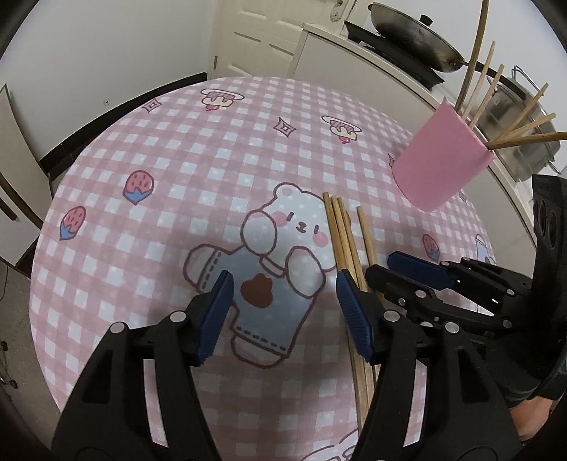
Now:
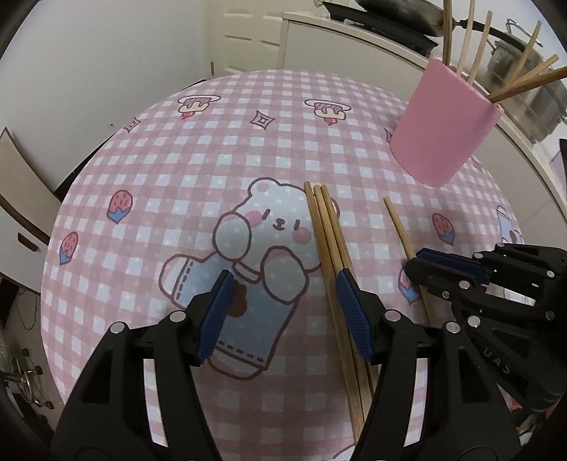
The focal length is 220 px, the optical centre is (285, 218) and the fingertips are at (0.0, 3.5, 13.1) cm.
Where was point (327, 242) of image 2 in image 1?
[343, 247]
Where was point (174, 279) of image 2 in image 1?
[200, 269]
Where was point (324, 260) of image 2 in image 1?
[339, 262]
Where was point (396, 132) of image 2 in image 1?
[399, 159]
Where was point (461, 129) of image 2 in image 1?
[458, 168]
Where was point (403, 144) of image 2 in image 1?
[405, 171]
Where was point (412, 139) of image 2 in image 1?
[414, 168]
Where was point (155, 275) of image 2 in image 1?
[179, 262]
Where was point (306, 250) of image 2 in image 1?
[323, 252]
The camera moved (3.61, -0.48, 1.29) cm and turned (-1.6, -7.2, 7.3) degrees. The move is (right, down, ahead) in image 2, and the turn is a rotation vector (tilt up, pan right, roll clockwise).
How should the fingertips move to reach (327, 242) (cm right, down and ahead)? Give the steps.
Same point in image 1: (343, 247)
Lens distortion: small
Without the rotation = (343, 247) rotated by (1.6, 7.2, -7.3) degrees = (376, 232)
Parallax in x = 376 - 327 = 49 px
Pixels from centre = 376 - 285 = 91 px
Depth = (focal length * move right - pixels from centre * move ahead) / parallax = (220 * 3.61 - 91 * 1.29) / 49 = (794.2 - 117.39) / 49 = 676.81 / 49 = 13.8 cm
Right of the camera = (x - centre x) * depth / focal length = (327 - 285) * 13.8 / 220 = 2.6 cm
Down from the camera = (y - centre y) * depth / focal length = (242 - 218) * 13.8 / 220 = 1.5 cm
From the fingertips = (right, down, depth) - fingertips = (2.6, 1.5, 13.8) - (0.0, 3.5, 13.1) = (2.6, -2.0, 0.7) cm
Would closing now pinch that exact spot? maybe
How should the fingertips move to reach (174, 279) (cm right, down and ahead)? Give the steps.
Same point in image 1: (200, 269)
Lens distortion: too large to triangulate
Estimated depth ~ 11.8 cm
Right of the camera ~ -6.8 cm
Down from the camera ~ 3.7 cm
From the fingertips = (right, down, depth) - fingertips = (-6.8, 3.7, 11.8) - (0.0, 3.5, 13.1) = (-6.8, 0.2, -1.3) cm
Would closing now pinch that exact spot? no
